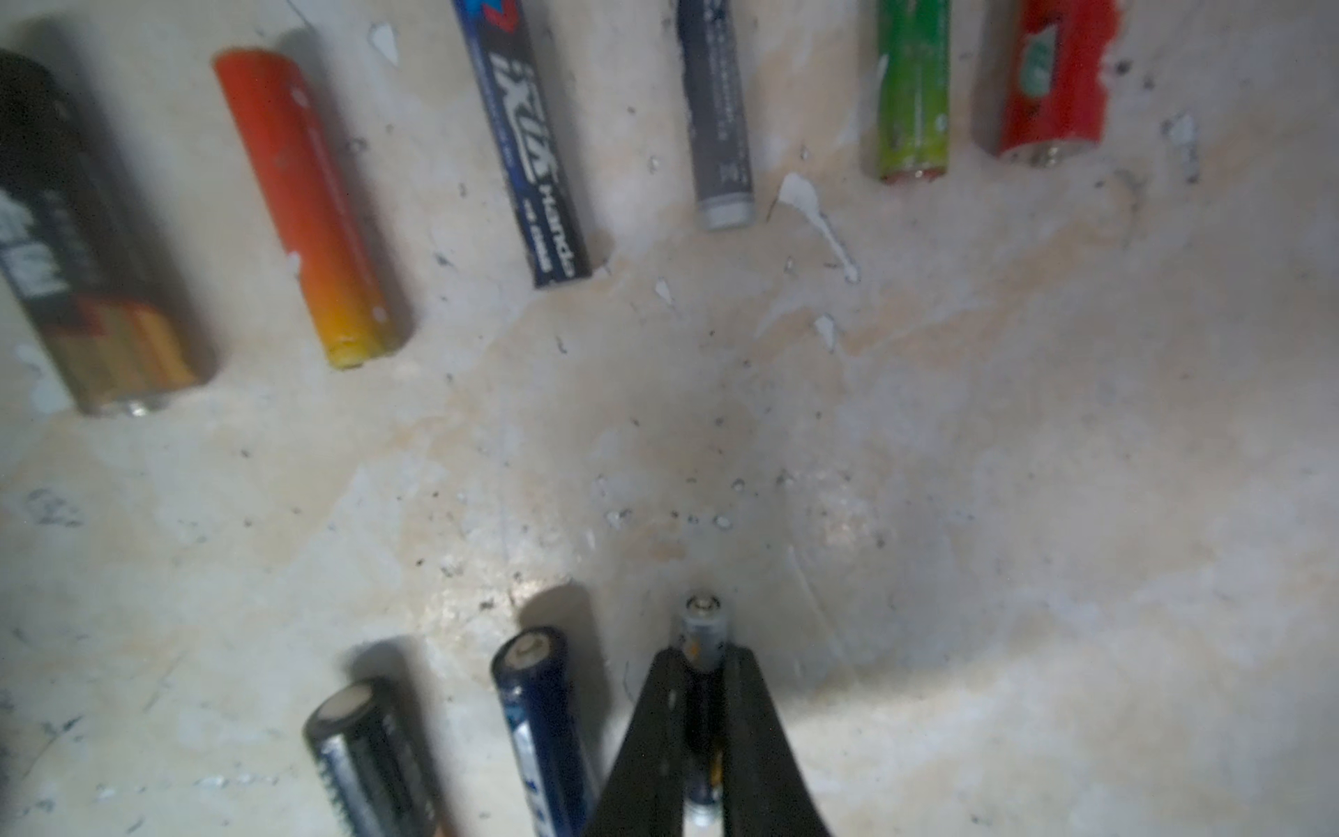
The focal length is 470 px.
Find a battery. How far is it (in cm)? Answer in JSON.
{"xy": [532, 678], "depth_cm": 8.3}
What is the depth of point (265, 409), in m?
0.084
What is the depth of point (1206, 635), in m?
0.099
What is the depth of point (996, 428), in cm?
8.9
